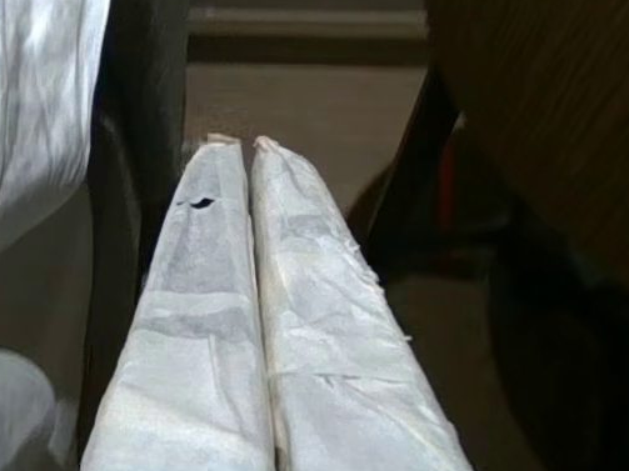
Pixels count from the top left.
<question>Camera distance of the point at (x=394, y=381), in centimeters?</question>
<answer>approximately 9.1 centimeters</answer>
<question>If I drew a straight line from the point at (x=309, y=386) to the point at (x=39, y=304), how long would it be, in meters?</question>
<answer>approximately 0.259 meters</answer>
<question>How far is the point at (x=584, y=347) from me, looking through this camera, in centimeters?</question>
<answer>approximately 82.0 centimeters</answer>
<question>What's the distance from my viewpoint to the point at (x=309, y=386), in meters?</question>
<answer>approximately 0.088 meters</answer>
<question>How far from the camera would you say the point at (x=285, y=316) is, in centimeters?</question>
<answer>approximately 9.8 centimeters</answer>
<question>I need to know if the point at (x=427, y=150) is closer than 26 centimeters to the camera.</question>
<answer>no</answer>
